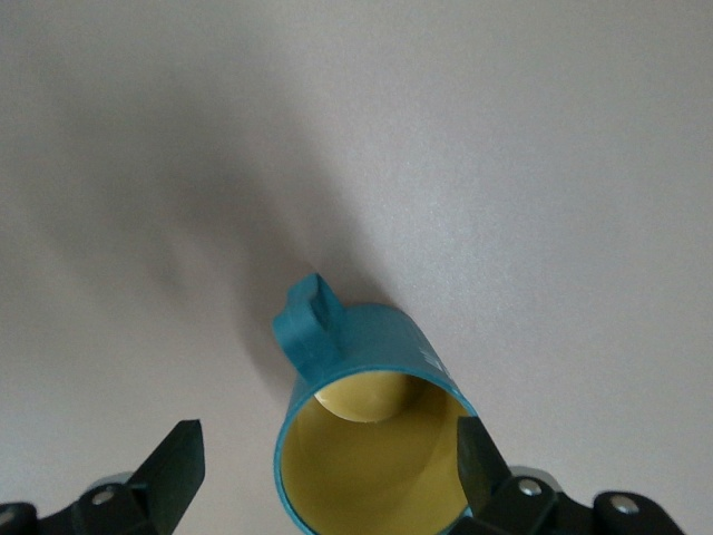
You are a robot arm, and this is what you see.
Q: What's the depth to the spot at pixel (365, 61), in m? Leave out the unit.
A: 0.220
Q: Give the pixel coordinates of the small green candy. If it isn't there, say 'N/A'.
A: N/A
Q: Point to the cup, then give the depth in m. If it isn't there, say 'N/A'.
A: (379, 347), 0.173 m
